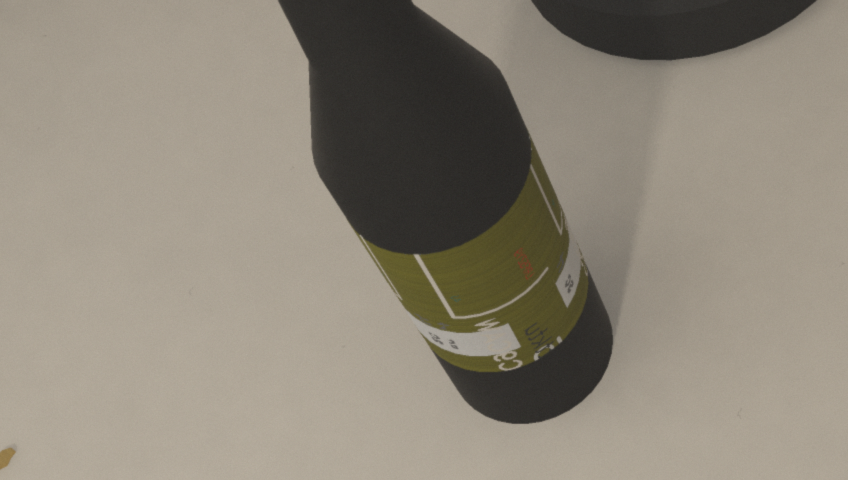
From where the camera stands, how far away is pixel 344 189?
443 mm

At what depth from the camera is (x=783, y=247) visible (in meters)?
0.554

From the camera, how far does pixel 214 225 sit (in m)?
0.639

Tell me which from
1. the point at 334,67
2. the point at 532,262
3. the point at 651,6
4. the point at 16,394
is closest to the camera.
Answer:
the point at 334,67

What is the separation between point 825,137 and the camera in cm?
57.2

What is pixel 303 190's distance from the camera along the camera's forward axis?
0.634 metres

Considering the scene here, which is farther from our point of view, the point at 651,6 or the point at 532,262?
the point at 651,6

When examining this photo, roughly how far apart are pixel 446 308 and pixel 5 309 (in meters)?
0.244

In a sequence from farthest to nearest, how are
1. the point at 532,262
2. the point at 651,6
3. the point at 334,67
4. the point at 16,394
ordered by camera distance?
the point at 16,394
the point at 651,6
the point at 532,262
the point at 334,67

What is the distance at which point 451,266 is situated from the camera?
1.516 ft

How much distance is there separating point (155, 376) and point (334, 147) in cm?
20.6

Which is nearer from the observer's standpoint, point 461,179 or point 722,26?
point 461,179

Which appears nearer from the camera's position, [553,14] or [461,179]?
[461,179]

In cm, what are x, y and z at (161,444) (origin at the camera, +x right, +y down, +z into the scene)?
(-9.8, 7.6, 59.1)

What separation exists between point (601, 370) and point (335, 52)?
190 millimetres

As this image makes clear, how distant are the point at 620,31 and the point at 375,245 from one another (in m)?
0.182

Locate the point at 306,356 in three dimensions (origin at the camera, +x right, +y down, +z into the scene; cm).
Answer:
(-4.4, 4.3, 59.2)

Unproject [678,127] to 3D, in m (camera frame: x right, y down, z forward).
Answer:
(0.095, -0.042, 0.594)

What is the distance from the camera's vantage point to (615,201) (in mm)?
586

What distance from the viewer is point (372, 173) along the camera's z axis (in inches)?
17.00

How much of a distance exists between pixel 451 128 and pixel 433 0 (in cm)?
25.0

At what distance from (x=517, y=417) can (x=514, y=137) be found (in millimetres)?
133

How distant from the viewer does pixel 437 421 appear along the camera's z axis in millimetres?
560
